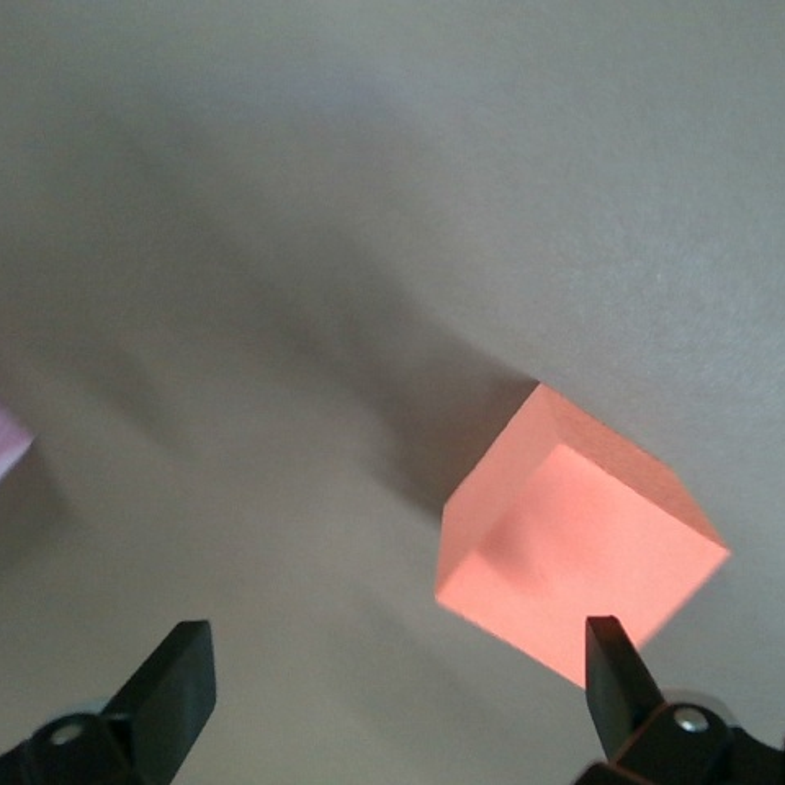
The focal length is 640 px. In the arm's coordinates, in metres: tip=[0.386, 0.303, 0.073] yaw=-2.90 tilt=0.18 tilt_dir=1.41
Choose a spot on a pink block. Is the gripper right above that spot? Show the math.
Pink block: pixel (571, 527)
Where the gripper would land: (426, 493)
Gap right in the picture ≈ 0.045 m
Gap up in the picture ≈ 0.020 m (measured in the arm's xy plane; from this camera angle, the point appears below the landing spot)
Picture right, in the arm's axes = (cos(yaw), sin(yaw)) = (cos(-2.90), sin(-2.90)) = (-0.971, -0.239)
Picture up, in the arm's axes = (-sin(yaw), cos(yaw)) = (0.239, -0.971)
Move = gap right × picture right + gap up × picture up = 0.045 × (-0.971, -0.239) + 0.020 × (0.239, -0.971) = (-0.039, -0.030) m
Target = tip + move = (0.386, 0.303) + (-0.039, -0.030) = (0.347, 0.273) m
Length of the move = √((-0.039)² + (-0.030)²) = 0.049 m
Lined up (within 0.02 m)? 0.049 ≥ 0.02, so no
